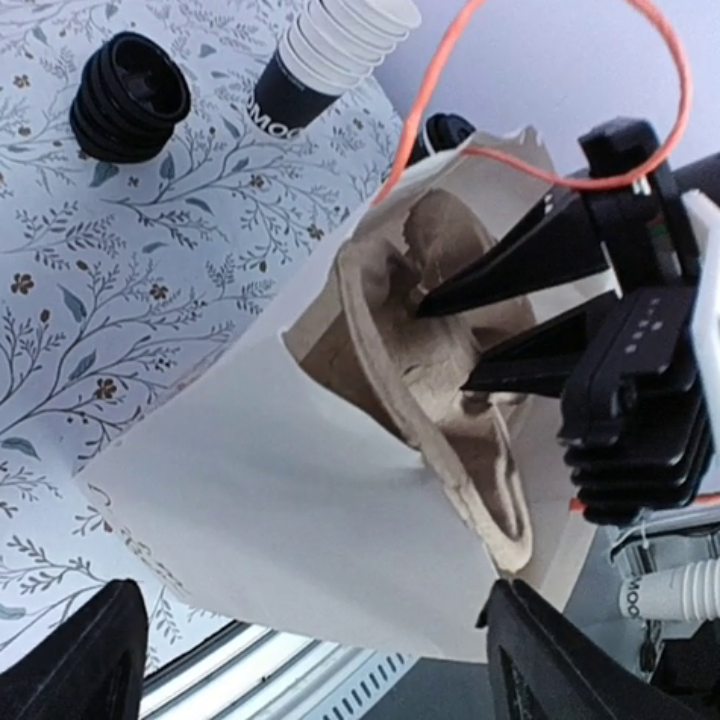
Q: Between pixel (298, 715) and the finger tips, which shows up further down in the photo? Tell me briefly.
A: In the photo, pixel (298, 715) appears further down.
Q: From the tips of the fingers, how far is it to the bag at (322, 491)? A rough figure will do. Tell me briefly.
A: Close to 38 mm.
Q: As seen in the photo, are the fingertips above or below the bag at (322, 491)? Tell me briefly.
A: The fingertips appear below the bag at (322, 491) in the photo.
